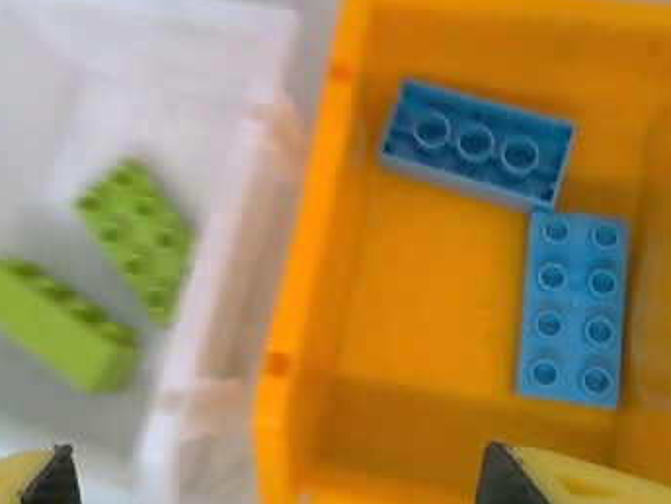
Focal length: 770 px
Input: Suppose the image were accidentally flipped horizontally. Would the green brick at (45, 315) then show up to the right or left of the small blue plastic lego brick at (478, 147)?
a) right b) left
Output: a)
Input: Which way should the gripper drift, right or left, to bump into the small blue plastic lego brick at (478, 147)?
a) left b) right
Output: b)
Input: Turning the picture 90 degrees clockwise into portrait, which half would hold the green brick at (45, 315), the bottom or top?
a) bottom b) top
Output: b)
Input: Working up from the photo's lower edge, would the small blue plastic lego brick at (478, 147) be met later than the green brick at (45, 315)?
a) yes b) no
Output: a)
